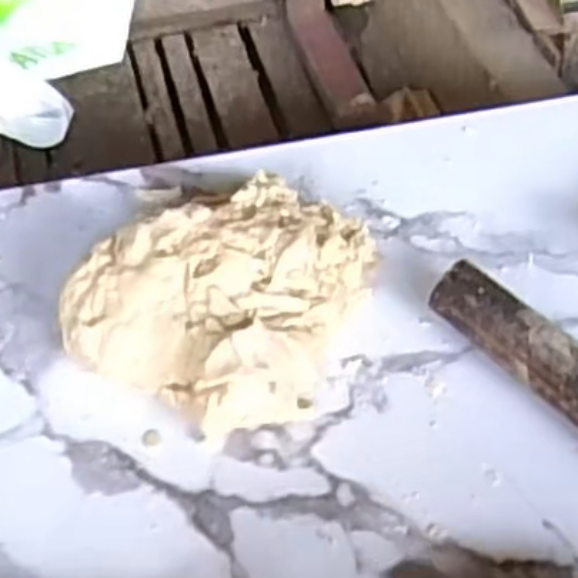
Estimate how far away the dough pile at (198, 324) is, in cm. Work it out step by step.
Endpoints: (87, 253), (327, 382)
Real size: about 15.0 cm
Apparent size = sqrt((327 - 87)^2 + (382 - 253)^2) = 272 px
Focal length: about 970 px
Distance = focal length * real size / apparent size = 970 * 15.0 / 272 = 53.5 cm
